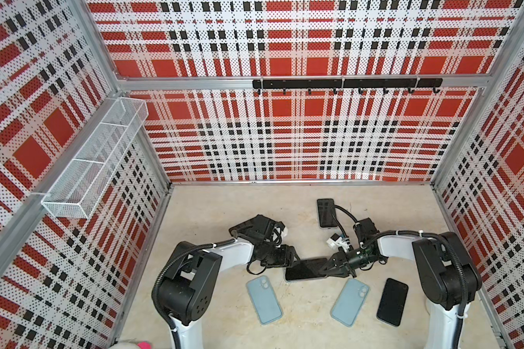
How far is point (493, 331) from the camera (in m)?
0.857
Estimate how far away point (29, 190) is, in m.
0.623
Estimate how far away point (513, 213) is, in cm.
85.2
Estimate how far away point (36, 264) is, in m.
0.638
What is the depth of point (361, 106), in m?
1.011
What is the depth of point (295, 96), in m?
0.977
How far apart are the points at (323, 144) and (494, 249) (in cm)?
69.6
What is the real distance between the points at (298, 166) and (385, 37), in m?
0.574
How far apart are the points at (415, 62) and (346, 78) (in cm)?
21.6
